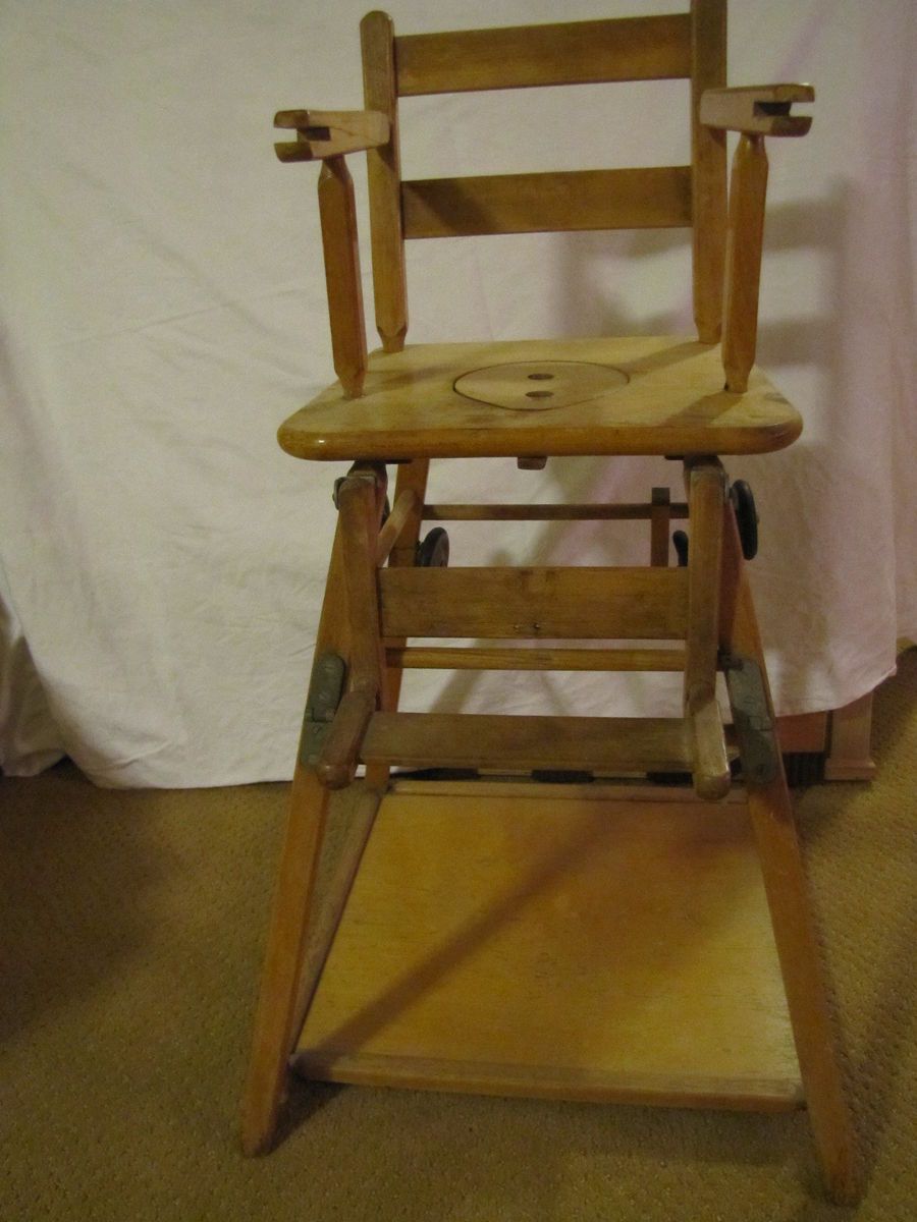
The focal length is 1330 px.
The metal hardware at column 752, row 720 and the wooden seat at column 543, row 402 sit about 237 millimeters from each other.
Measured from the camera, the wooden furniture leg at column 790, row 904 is 833 millimeters away.
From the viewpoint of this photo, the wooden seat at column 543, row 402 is 835 millimeters away.
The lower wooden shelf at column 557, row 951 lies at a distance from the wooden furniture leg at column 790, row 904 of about 260 millimeters.
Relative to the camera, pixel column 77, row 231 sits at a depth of 1131 millimeters.
